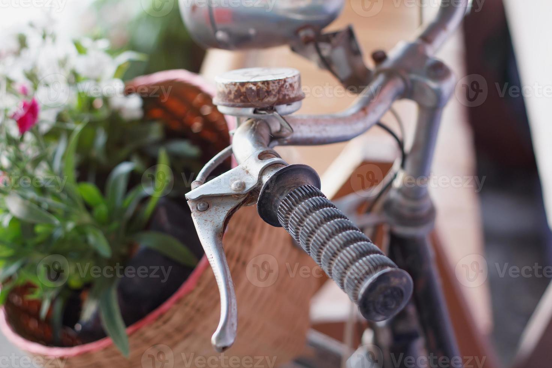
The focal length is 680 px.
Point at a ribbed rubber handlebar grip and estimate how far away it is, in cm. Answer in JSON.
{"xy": [345, 254], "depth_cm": 41.4}
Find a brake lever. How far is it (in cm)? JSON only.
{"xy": [214, 226], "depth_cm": 45.1}
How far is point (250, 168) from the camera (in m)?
0.46
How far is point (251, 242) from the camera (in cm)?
64.7
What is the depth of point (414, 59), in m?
0.61
